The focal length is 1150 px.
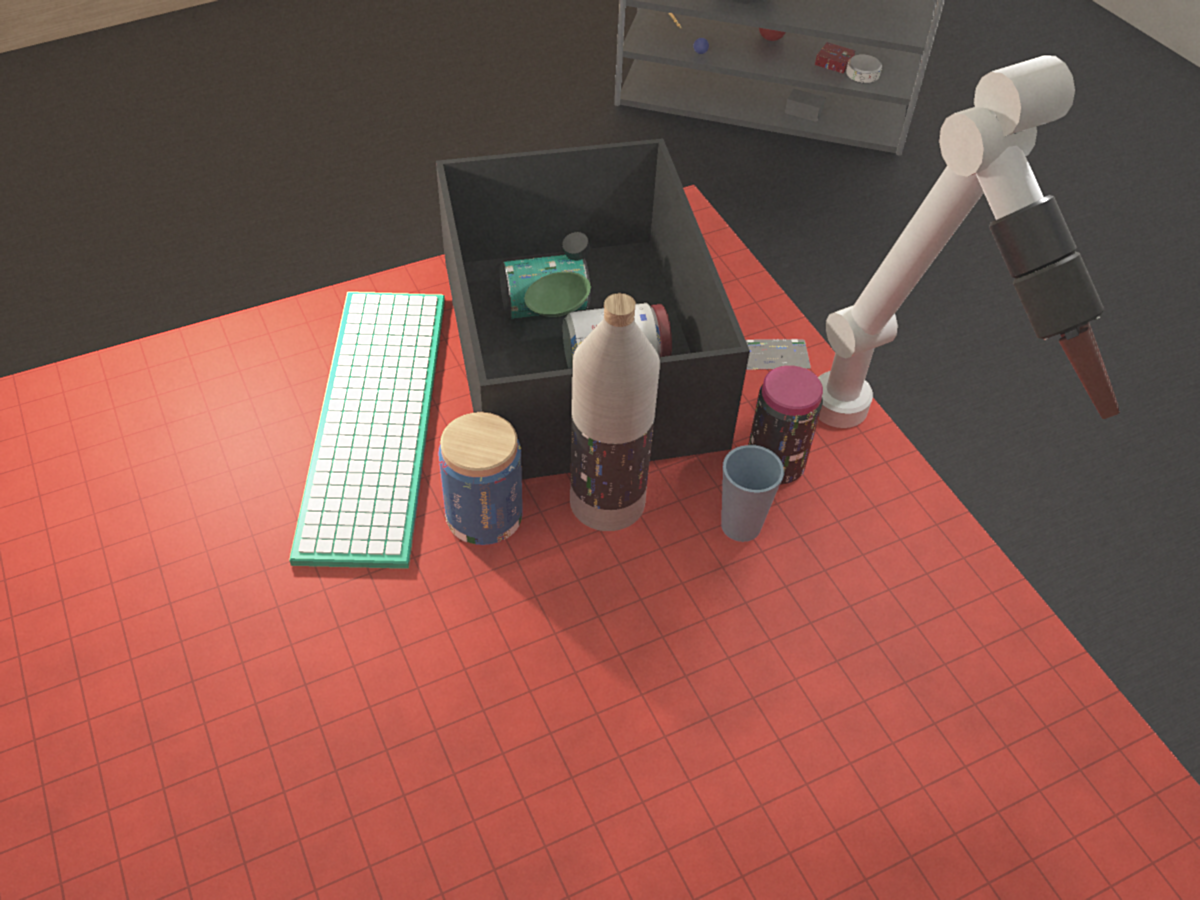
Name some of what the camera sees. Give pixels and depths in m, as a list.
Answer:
- cap [576, 246]: 1.490 m
- cup [747, 503]: 1.251 m

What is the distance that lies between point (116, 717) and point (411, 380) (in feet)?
1.705

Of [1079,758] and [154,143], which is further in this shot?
[154,143]

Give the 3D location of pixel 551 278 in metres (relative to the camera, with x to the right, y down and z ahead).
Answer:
(-0.062, -0.220, 1.478)

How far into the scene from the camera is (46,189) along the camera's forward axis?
2808mm

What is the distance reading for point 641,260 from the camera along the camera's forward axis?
1.619 metres

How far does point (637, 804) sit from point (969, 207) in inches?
25.94

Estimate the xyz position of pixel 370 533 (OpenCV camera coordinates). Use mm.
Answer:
(-257, 93, 1291)

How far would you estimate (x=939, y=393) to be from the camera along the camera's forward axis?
8.102 feet

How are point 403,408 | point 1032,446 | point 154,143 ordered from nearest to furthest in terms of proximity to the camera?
point 403,408
point 1032,446
point 154,143

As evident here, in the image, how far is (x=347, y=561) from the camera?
126.7cm

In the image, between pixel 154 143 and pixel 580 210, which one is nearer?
pixel 580 210

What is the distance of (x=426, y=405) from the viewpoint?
1416mm

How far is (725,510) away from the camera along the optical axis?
1.290 m

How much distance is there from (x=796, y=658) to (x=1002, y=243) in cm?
47.4

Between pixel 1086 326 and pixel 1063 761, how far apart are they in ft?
1.447

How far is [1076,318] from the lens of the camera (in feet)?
3.283

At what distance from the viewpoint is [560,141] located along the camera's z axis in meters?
3.004
